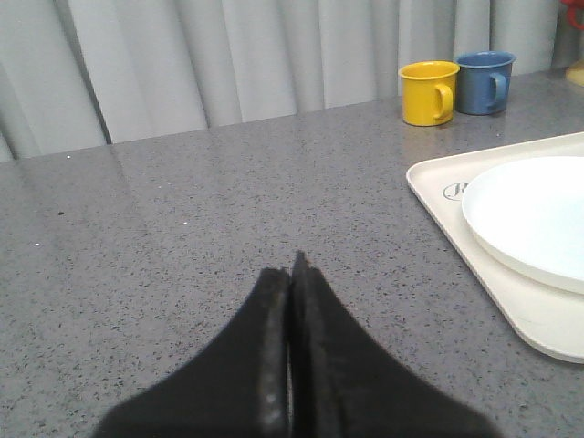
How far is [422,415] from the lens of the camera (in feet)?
0.199

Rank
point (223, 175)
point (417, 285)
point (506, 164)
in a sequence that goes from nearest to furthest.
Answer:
point (417, 285), point (506, 164), point (223, 175)

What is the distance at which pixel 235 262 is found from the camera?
399mm

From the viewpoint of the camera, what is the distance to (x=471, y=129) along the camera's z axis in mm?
581

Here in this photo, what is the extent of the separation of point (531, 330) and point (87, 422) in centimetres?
28.7

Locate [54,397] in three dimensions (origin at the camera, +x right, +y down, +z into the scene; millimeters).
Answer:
(-158, 132, 299)

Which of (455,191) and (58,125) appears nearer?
(455,191)

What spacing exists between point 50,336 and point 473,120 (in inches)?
21.32

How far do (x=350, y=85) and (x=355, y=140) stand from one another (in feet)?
0.507

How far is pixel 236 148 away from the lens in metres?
0.630

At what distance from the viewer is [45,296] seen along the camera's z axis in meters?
0.395

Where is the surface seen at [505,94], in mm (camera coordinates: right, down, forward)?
(277, -135, 586)

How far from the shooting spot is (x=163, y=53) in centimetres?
64.8

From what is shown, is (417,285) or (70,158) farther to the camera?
(70,158)

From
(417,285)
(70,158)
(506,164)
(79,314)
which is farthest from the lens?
(70,158)

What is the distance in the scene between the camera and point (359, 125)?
64.4cm

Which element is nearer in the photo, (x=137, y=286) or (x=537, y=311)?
(x=537, y=311)

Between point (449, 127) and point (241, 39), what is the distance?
319mm

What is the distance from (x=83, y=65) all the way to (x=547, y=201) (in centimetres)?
63.3

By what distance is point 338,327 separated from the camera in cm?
8.7

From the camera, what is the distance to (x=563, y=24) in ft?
2.346

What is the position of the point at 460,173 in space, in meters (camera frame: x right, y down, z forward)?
(0.178, -0.026, 0.477)

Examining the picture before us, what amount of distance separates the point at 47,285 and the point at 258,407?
0.413 m
